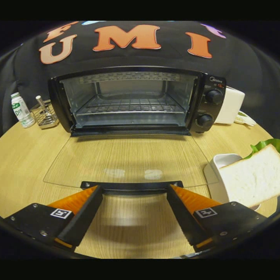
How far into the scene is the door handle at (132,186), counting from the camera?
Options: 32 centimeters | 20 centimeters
20 centimeters
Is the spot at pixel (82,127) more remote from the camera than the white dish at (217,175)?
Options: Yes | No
Yes
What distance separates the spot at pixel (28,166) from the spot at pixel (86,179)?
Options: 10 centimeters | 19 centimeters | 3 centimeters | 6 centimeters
19 centimeters
